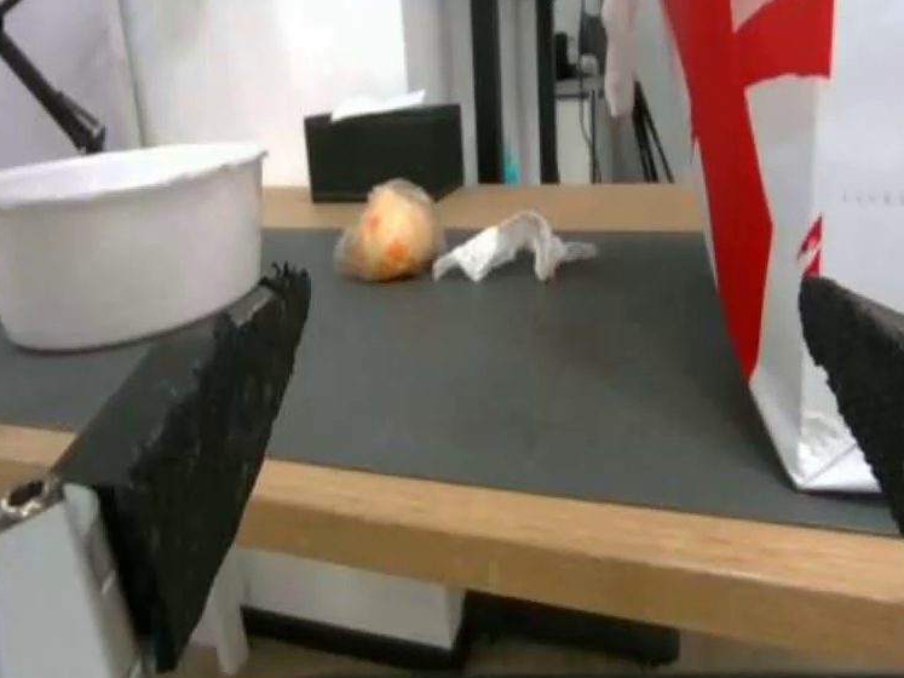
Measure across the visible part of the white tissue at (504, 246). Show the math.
True size ~ 12.5 cm
Opposite edges: (456, 247), (594, 245)
Apparent size = sqrt((594 - 456)**2 + (247 - 245)**2) = 138 px
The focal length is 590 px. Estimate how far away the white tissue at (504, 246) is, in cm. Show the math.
Distance = focal length * true size / apparent size = 590 * 12.5 / 138 = 53.4 cm
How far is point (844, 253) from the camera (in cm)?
23.3
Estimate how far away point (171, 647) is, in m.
0.077
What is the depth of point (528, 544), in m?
0.244
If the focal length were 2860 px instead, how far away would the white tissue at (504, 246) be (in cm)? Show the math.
Distance = focal length * true size / apparent size = 2860 * 12.5 / 138 = 259.1 cm
